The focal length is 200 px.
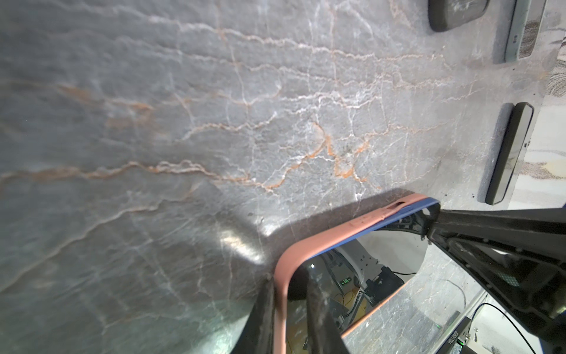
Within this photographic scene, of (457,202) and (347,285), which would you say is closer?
(347,285)

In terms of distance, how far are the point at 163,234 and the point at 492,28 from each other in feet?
0.985

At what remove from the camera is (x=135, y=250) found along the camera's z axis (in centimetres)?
6.3

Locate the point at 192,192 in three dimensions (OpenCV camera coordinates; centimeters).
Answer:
(-3.4, 0.6, 6.9)

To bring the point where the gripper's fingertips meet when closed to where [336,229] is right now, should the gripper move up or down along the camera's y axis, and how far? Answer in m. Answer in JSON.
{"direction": "up", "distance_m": 0.023}

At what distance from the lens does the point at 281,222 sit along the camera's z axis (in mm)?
94

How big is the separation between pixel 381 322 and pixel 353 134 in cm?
17.9

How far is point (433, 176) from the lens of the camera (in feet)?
0.597

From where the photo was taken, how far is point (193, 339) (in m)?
0.081

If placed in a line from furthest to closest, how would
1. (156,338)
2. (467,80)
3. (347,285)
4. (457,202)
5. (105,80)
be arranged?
(457,202), (467,80), (347,285), (156,338), (105,80)

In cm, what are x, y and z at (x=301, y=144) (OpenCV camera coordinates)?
(0.5, -1.3, 9.1)

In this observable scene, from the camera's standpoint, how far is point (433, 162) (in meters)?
0.176

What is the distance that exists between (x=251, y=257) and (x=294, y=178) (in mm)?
39

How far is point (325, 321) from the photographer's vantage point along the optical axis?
67 mm

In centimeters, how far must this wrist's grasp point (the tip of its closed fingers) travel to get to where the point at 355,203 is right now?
6.2

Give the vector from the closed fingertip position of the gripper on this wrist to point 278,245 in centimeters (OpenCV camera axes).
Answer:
(-0.4, -1.9, 0.2)

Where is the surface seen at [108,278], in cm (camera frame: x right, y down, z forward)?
(-5.6, 3.0, 6.1)

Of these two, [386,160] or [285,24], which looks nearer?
[285,24]

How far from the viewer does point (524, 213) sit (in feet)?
0.452

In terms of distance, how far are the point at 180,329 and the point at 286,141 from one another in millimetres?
82

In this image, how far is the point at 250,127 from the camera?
75 mm

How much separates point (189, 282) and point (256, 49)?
0.277 ft

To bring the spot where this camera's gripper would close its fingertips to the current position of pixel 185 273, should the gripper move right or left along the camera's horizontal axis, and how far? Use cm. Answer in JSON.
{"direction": "left", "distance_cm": 3.8}

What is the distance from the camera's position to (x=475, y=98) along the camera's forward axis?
0.198 m

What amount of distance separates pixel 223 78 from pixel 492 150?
14.91 inches

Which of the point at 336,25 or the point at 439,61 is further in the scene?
the point at 439,61

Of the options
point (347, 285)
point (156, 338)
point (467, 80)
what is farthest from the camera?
point (467, 80)
